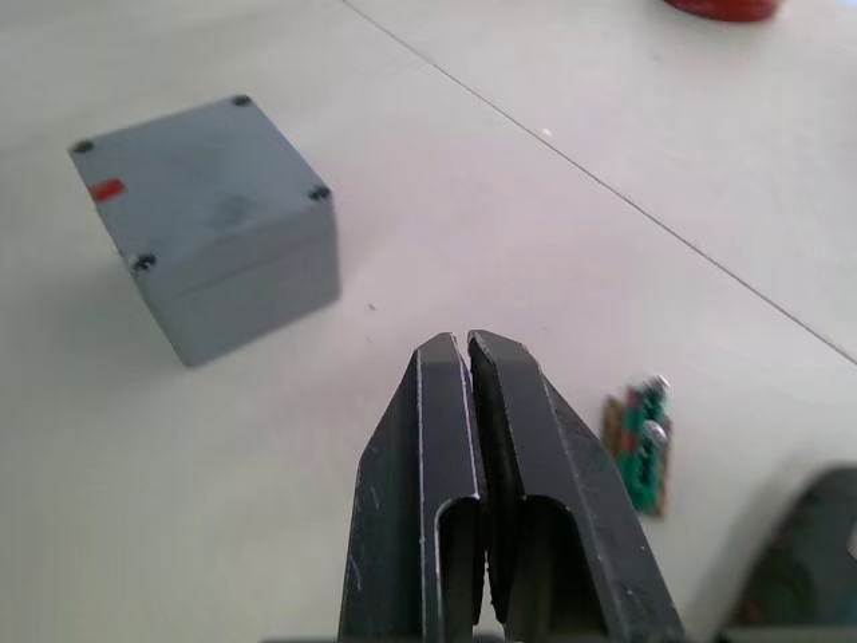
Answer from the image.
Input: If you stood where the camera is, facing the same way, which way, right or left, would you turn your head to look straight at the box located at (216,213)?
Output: left
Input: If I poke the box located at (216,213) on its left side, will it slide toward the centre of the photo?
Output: yes
